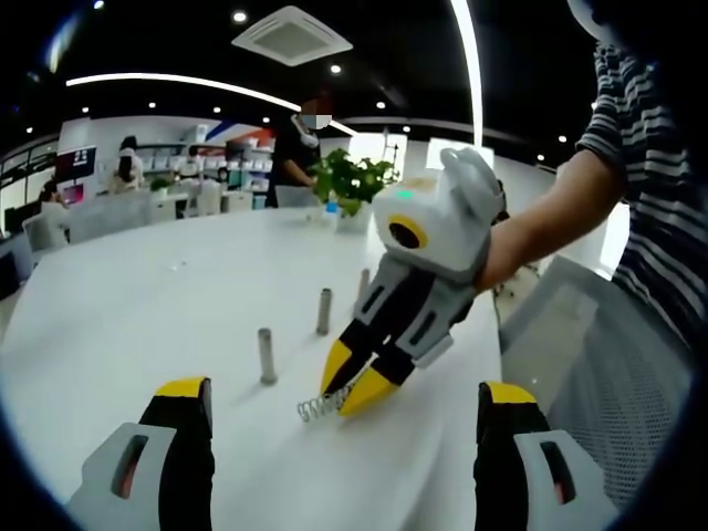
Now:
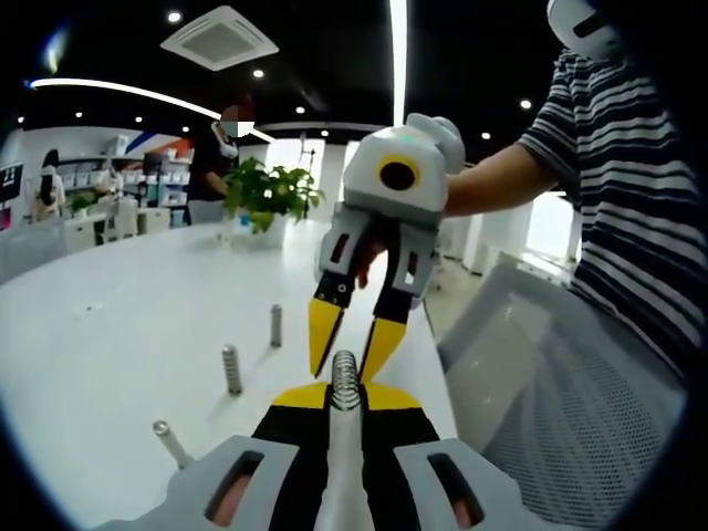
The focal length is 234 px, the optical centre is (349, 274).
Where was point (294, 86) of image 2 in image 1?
[373, 82]
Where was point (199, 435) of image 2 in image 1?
[283, 361]
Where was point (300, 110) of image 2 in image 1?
[380, 105]
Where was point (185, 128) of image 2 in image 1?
[265, 119]
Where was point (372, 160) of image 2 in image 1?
moved
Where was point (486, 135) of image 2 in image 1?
[562, 138]
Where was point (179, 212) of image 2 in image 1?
[261, 198]
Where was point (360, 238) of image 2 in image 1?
moved
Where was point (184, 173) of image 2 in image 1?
[266, 160]
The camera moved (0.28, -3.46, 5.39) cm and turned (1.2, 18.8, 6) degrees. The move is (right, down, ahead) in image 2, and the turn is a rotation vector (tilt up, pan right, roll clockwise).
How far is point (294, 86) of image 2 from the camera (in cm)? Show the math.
In image 1: (373, 82)
Lens distortion: too large to triangulate
Depth ~ 293.7 cm
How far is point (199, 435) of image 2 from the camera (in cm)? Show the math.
In image 1: (283, 361)
Lens distortion: too large to triangulate
Depth ~ 13.4 cm
